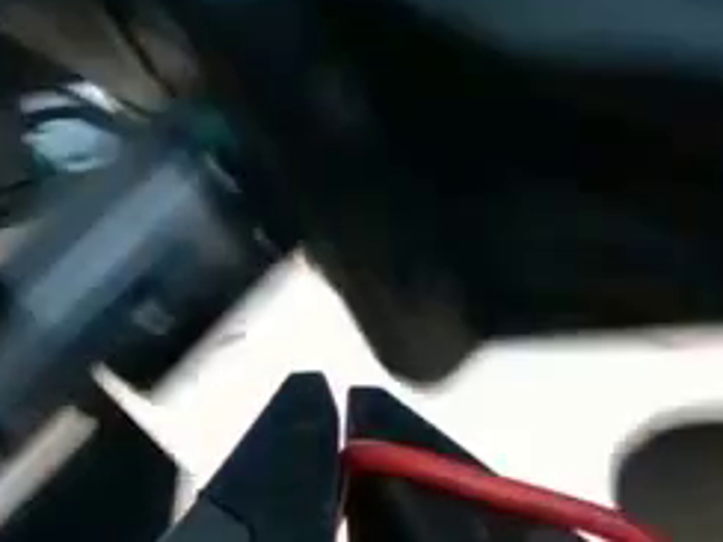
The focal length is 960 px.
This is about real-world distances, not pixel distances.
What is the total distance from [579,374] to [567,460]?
5.4cm

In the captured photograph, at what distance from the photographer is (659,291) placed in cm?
8.4

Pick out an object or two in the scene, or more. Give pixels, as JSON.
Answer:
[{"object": "red cord", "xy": [543, 516]}]

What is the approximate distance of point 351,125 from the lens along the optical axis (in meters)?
0.08

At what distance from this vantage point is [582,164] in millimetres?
77

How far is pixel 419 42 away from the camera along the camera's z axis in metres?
0.07

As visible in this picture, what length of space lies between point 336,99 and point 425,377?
38 mm

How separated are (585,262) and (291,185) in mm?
26

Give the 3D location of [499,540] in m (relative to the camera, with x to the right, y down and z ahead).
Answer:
(0.010, 0.019, 0.071)

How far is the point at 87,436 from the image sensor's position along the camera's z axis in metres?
0.11

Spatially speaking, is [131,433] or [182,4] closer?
[182,4]

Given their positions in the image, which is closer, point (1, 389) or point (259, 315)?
point (1, 389)

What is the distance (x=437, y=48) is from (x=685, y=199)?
22mm

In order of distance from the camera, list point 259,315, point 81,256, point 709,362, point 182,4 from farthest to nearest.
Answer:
point 259,315, point 709,362, point 81,256, point 182,4

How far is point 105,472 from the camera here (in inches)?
4.37

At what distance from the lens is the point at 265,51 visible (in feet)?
0.24

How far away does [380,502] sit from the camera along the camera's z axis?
0.279ft

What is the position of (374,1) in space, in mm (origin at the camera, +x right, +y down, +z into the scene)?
(1, -21, 74)
